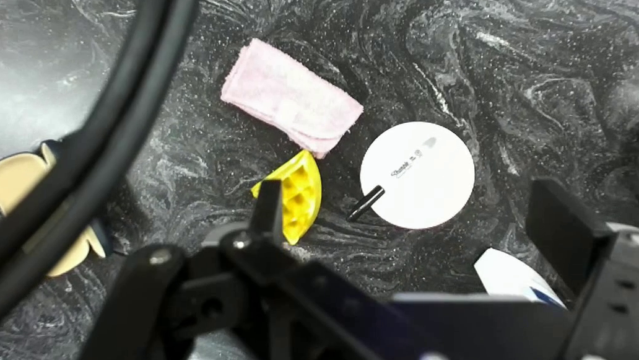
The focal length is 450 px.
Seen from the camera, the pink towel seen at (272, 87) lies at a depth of 497 millimetres.
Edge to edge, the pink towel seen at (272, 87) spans 72 millimetres.
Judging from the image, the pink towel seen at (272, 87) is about 141 millimetres long.
